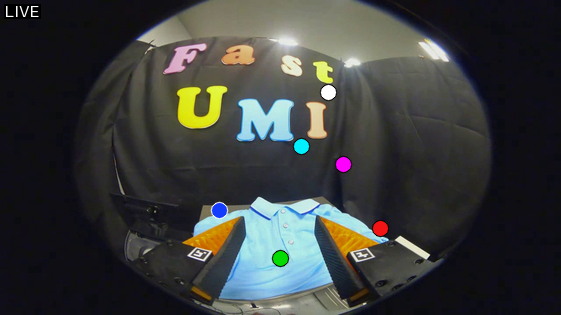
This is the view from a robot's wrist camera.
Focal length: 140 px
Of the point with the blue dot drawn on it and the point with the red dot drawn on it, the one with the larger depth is the point with the red dot drawn on it.
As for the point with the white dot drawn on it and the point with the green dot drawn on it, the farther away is the point with the white dot drawn on it.
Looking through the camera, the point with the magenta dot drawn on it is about one thousand four millimetres away.
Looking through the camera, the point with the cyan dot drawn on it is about nine hundred fifty-eight millimetres away.
